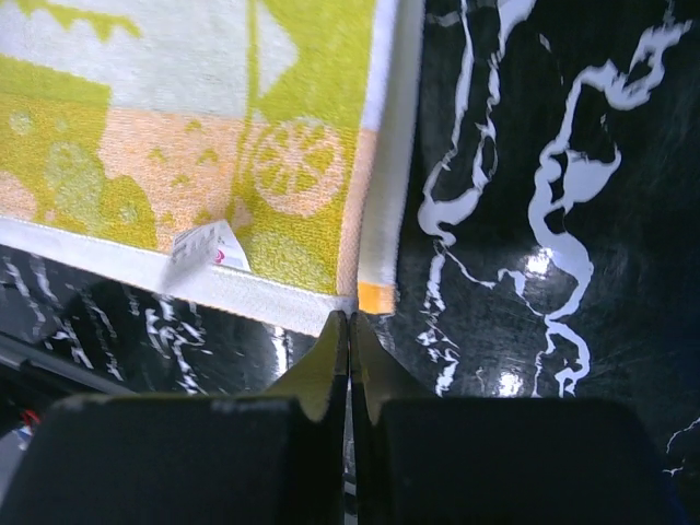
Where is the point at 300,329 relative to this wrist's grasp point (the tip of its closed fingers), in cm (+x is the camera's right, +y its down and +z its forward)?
(-1.9, 0.5, 1.9)

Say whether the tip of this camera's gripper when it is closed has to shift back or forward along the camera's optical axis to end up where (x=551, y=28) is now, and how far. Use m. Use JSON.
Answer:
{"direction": "back", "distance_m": 0.025}

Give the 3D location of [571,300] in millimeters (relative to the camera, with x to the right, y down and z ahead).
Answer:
(80, 12, 158)

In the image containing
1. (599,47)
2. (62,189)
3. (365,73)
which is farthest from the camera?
(62,189)

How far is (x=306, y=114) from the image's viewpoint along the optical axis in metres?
0.152

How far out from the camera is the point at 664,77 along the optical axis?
11.8 cm

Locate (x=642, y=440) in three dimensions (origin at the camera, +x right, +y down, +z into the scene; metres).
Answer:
(0.022, 0.013, 0.033)

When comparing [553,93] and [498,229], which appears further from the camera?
[498,229]

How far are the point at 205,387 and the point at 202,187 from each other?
0.546 ft

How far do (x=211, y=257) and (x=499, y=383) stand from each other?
0.134 metres

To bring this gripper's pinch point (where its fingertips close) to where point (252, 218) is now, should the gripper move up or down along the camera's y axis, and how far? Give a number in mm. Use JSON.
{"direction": "up", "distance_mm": 38}

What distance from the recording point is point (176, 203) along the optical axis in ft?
0.585

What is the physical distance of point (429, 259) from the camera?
175mm

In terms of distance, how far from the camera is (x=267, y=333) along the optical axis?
0.774 feet

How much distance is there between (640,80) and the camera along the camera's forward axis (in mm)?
121

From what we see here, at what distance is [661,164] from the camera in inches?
5.03

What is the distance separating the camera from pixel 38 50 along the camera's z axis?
0.190 meters

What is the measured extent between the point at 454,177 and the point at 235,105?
0.281 feet

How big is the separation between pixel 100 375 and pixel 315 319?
0.888ft

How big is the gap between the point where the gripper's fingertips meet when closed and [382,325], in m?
0.054

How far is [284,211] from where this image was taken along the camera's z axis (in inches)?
6.35

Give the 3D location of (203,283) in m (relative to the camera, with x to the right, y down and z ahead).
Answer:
(-0.063, 0.007, 0.178)

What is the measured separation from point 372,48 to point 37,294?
0.324 m

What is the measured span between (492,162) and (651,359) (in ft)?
0.306

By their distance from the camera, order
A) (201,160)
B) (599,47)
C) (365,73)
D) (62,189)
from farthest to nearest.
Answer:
(62,189) → (201,160) → (365,73) → (599,47)

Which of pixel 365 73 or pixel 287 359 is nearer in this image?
pixel 365 73

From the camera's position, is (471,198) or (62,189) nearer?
(471,198)
